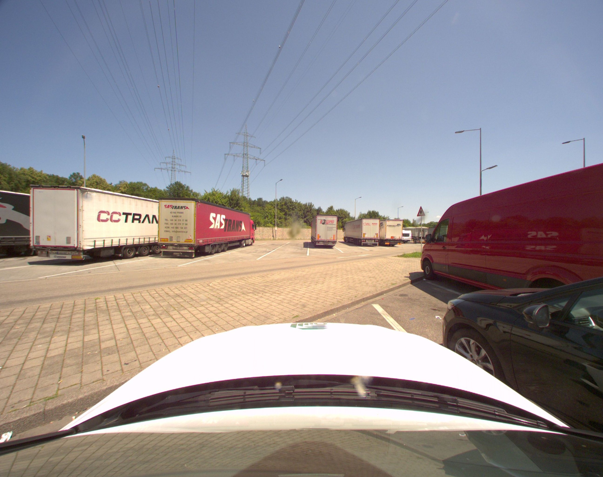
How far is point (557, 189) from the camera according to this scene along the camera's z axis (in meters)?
3.65

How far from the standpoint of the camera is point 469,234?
5762 millimetres

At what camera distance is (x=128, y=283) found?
7.46 meters

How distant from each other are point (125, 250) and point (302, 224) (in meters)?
45.7

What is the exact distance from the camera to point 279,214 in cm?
5393

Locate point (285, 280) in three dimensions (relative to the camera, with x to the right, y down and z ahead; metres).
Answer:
(-0.64, 1.36, 7.26)

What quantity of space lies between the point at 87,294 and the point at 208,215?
11.3 meters

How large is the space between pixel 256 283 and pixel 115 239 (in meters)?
12.0

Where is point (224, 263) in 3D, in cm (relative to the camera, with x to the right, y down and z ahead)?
(-498, 156, 1382)

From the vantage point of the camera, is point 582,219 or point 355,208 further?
point 355,208

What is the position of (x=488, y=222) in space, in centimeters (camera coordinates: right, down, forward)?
(414, -32, 510)

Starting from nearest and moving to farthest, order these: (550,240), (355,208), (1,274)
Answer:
(550,240), (1,274), (355,208)

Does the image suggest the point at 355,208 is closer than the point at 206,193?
No

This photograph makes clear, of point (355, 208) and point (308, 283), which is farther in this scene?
point (355, 208)

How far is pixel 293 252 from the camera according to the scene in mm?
21648

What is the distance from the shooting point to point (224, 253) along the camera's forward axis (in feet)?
62.5

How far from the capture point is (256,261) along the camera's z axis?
14.3 m

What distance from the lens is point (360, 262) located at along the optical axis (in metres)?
12.0

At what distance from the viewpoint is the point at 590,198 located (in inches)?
125

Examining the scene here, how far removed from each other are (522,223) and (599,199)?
1.17 meters

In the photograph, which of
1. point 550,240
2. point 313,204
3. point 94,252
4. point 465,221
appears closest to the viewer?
point 550,240

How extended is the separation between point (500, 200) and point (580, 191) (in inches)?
59.9

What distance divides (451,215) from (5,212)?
22932 millimetres
